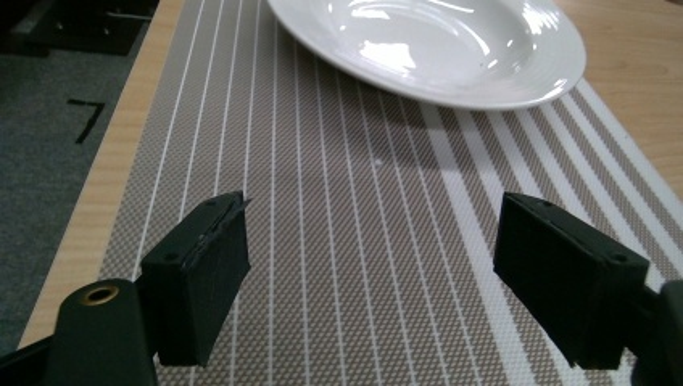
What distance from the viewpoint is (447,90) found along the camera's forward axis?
7.47 inches

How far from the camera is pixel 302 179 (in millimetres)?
168

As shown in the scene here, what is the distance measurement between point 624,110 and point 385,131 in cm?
19.5

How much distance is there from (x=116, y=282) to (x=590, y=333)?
92mm

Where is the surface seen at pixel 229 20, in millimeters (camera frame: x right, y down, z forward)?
(-76, -117, 235)

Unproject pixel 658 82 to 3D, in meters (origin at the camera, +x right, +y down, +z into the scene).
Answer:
(0.264, -0.092, 0.290)

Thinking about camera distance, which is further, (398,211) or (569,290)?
(398,211)

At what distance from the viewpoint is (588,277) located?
67 mm

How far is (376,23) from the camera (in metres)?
0.26

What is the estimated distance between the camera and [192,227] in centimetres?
7.7

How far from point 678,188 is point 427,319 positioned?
7.77 inches

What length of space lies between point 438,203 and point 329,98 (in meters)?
0.09

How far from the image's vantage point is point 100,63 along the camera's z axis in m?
1.11

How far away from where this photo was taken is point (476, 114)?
8.69 inches

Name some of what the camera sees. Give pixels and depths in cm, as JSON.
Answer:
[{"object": "plate", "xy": [435, 41], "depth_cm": 26.1}, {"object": "placemat", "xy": [339, 200], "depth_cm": 16.5}]

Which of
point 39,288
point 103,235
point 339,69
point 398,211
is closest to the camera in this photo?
point 103,235

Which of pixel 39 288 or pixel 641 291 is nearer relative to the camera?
pixel 641 291

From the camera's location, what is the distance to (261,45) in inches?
8.83
